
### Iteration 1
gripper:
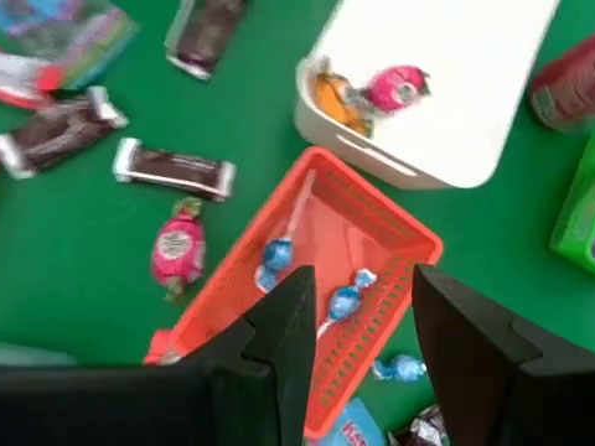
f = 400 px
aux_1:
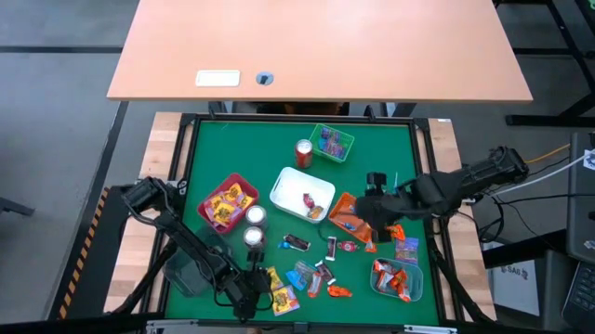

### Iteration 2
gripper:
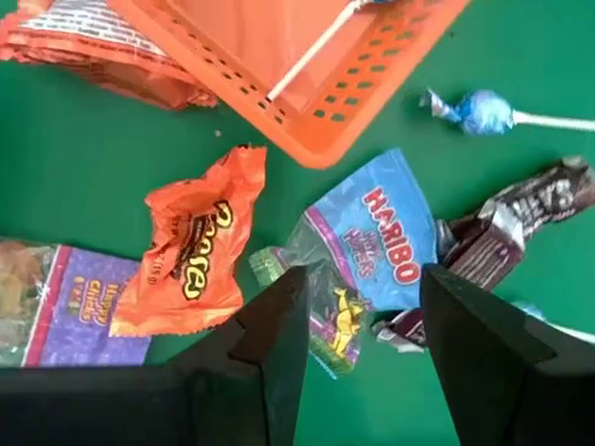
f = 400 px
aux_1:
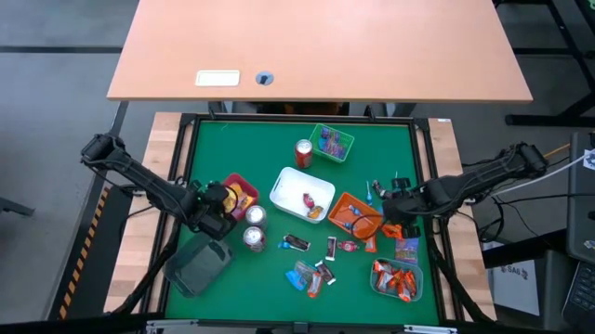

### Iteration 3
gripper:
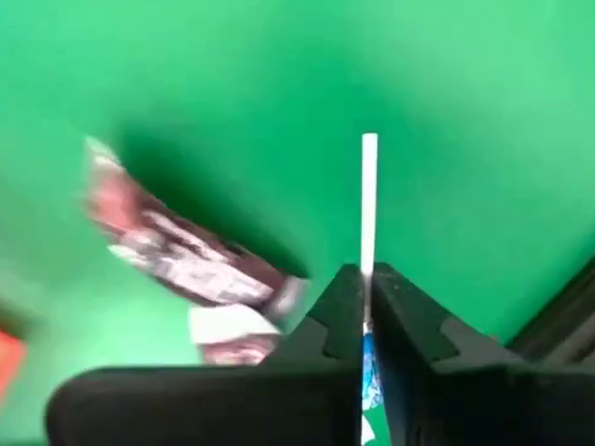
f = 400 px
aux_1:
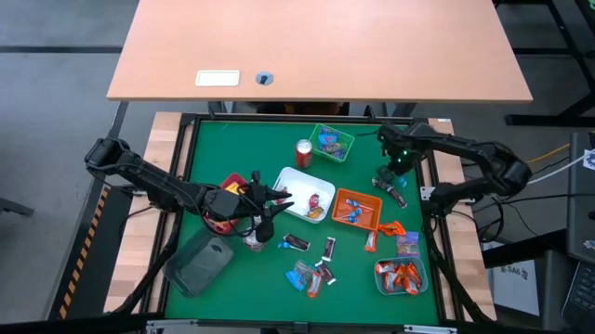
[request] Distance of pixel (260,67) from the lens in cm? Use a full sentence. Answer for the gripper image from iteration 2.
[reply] Measured from the camera, pixel (260,67) is 16.5 centimetres away.
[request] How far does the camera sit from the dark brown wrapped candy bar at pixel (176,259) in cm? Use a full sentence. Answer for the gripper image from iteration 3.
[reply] The depth at the dark brown wrapped candy bar at pixel (176,259) is 12.9 centimetres.
